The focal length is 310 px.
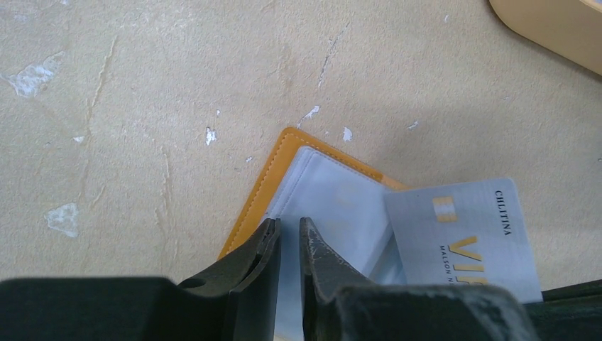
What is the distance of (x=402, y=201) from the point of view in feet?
0.47

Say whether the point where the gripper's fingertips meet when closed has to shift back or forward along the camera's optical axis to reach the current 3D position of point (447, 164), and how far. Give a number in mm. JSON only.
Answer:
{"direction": "forward", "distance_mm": 21}

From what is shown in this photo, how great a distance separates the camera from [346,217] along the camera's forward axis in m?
0.15

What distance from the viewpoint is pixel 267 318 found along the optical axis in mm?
96

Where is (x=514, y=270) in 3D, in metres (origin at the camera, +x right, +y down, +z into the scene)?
(0.080, 0.037, 0.115)

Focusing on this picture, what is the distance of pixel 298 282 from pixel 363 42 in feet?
0.42

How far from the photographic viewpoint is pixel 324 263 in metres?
0.09

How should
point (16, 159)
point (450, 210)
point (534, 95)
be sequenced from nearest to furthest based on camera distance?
point (450, 210) → point (16, 159) → point (534, 95)

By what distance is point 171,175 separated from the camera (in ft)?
0.51

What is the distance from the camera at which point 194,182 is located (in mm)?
158

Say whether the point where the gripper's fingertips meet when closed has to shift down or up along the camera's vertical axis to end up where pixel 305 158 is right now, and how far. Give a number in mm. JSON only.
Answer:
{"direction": "up", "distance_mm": 33}

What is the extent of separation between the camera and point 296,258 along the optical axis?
155 millimetres

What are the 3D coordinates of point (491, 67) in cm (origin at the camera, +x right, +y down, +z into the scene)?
(10.2, -5.8, 16.6)

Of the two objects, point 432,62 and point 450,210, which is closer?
point 450,210

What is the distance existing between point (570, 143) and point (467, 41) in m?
0.09

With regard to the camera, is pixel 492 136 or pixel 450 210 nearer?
pixel 450 210

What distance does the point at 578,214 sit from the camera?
0.18 m

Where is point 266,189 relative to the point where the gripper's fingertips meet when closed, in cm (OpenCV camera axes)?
(-1.3, -1.7, 1.1)

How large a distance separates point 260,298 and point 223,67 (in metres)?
0.12

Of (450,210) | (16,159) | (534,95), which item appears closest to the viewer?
(450,210)

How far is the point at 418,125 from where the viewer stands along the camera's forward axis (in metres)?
0.17

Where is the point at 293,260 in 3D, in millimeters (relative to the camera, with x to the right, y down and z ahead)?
(-6, 44, 154)

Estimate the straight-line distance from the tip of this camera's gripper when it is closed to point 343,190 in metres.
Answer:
0.03

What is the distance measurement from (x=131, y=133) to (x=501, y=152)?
20.0 cm

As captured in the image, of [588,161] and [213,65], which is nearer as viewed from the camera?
[213,65]

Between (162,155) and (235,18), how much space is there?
0.08m

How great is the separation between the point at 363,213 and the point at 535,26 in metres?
0.12
